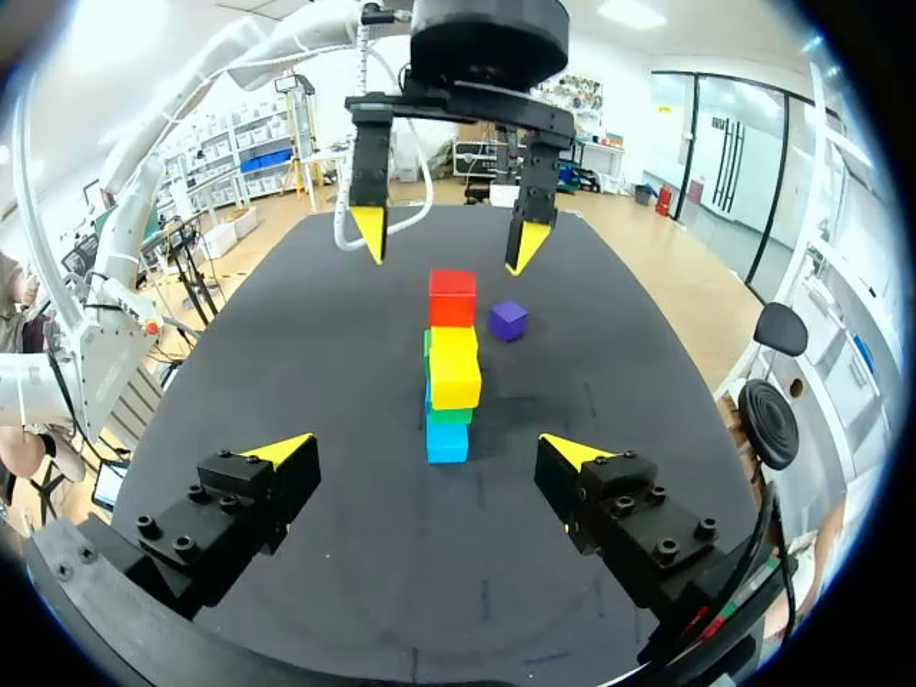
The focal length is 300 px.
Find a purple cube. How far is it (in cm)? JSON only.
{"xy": [507, 315], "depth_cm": 32.1}
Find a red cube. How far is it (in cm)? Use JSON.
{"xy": [452, 289], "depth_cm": 20.1}
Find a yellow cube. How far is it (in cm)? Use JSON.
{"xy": [455, 379], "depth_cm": 18.1}
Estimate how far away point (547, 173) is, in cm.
15.9
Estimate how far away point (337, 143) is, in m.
2.202
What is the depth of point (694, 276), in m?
1.939
